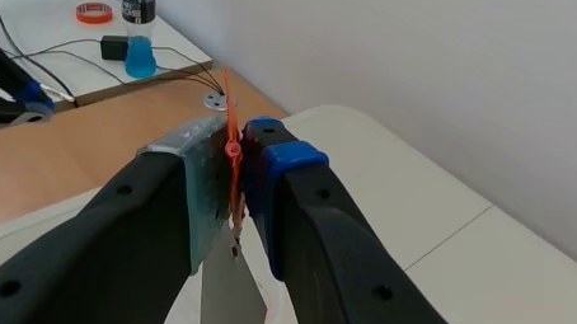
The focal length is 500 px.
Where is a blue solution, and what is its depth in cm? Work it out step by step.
Position in the image: (140, 64)
Edge pixels: (140, 37), (140, 78)
Size in the image = 78 - 37 = 41 px
Actual size ≈ 9.2 cm
Distance = focal length * actual size / size in the image = 500 * 9.2 / 41 = 112.2 cm
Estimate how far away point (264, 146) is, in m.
0.111
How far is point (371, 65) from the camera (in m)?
0.875
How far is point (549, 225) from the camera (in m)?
0.704
